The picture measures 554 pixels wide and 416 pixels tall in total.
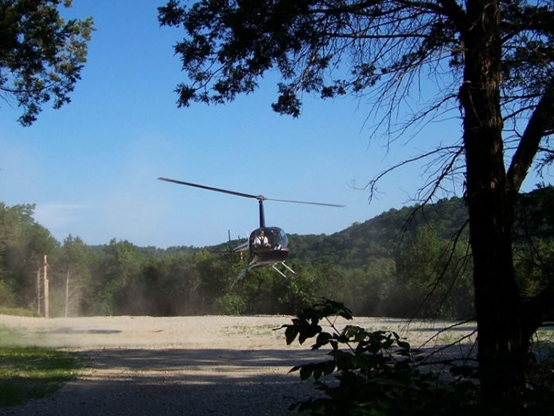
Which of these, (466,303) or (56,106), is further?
(466,303)

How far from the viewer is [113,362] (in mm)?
12459

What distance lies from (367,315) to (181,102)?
27.1 meters

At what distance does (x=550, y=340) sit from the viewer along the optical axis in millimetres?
5435

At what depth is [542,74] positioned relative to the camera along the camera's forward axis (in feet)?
14.3

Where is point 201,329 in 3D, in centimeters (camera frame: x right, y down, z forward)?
(-260, 415, 2064)

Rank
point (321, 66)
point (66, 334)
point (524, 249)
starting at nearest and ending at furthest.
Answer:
1. point (524, 249)
2. point (321, 66)
3. point (66, 334)

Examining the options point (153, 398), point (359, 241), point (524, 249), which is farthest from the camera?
point (359, 241)

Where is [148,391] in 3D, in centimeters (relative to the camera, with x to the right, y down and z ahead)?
(-185, 264, 866)

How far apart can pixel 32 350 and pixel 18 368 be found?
3937 millimetres

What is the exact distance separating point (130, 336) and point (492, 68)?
17230 millimetres

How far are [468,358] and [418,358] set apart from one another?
0.33 m

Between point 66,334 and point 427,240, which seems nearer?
point 427,240

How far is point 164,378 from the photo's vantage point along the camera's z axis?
10.00m

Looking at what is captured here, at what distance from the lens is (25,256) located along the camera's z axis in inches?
2078

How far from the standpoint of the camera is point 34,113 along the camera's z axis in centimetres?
808

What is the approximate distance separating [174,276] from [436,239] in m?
45.7

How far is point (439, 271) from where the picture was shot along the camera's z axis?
439 cm

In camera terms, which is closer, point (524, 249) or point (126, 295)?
point (524, 249)

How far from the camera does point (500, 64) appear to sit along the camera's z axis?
13.8ft

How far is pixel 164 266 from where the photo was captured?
2039 inches

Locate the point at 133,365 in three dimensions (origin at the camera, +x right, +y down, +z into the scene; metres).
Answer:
(-2.81, 3.08, 11.80)

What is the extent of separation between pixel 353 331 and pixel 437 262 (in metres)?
1.52
